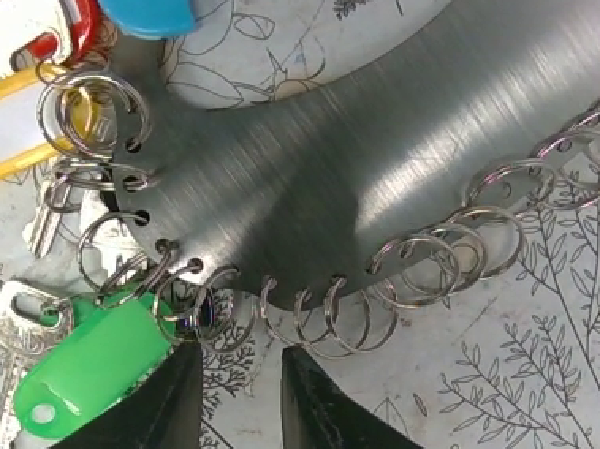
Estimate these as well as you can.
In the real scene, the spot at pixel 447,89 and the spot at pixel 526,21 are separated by 1in, point to point.
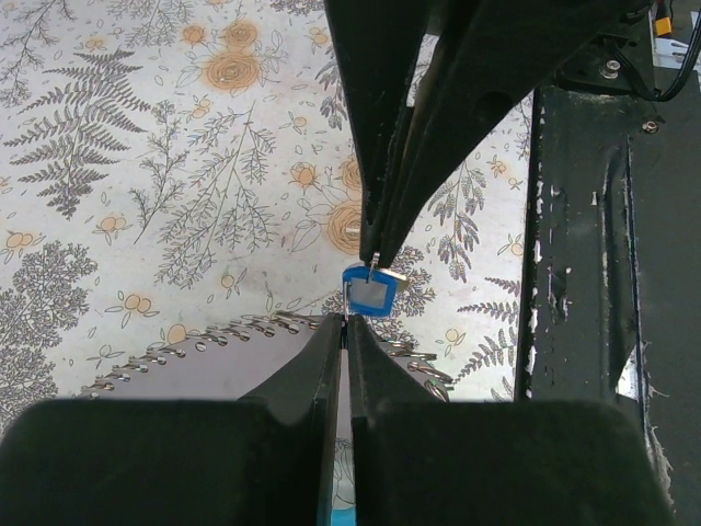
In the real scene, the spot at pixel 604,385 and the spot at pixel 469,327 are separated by 3in, point to point.
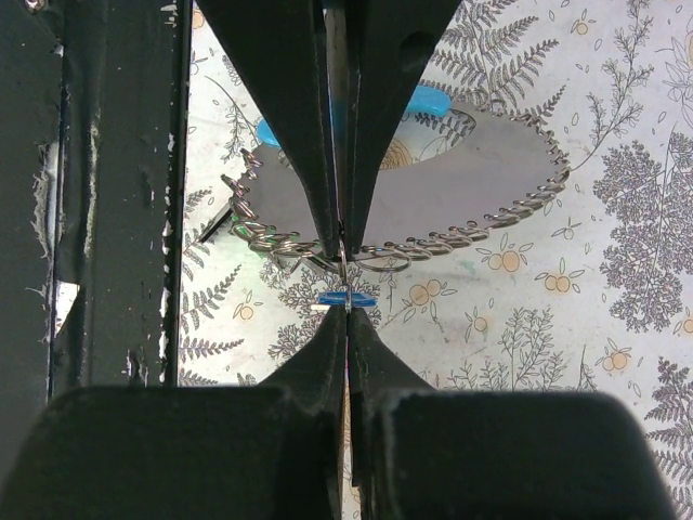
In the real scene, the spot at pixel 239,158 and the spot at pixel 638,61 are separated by 10in, point to point.
